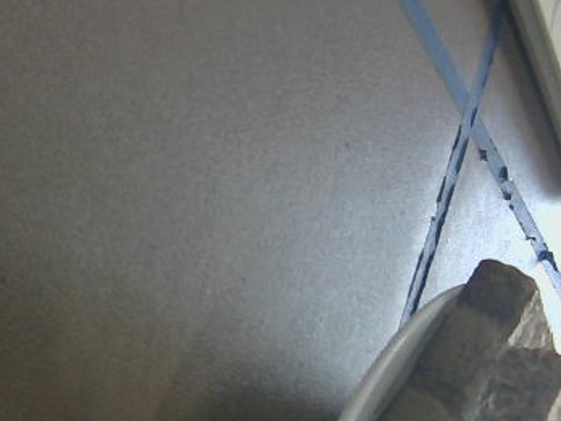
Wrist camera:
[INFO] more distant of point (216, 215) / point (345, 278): point (345, 278)
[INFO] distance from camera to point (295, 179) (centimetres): 20
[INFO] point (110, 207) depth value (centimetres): 15
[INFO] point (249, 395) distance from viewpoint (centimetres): 19
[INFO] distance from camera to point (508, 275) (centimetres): 21
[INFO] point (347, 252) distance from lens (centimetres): 23
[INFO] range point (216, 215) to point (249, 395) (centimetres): 5
